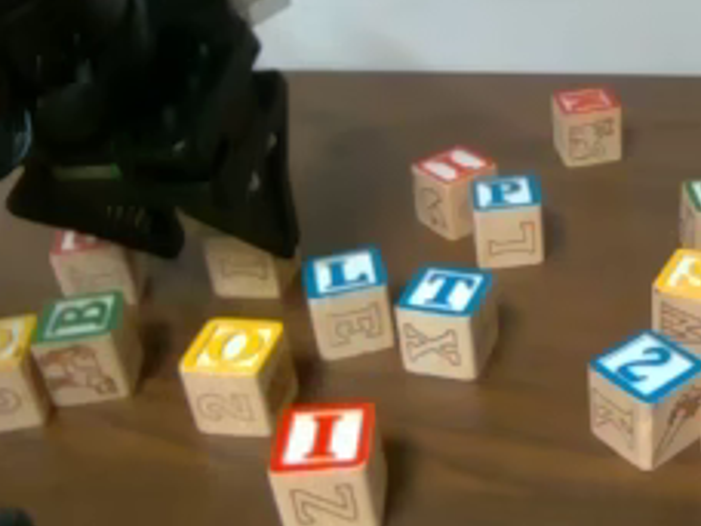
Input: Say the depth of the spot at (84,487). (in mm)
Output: The camera is 366 mm from the spot at (84,487).
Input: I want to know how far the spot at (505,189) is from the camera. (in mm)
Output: Its depth is about 429 mm.
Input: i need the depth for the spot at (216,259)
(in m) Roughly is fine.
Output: Around 0.44 m.
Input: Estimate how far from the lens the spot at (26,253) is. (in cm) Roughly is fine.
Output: Its depth is about 51 cm.
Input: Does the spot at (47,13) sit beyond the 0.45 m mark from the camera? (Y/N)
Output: N
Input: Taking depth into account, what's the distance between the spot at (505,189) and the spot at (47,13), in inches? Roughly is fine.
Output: Estimated: 8 in.
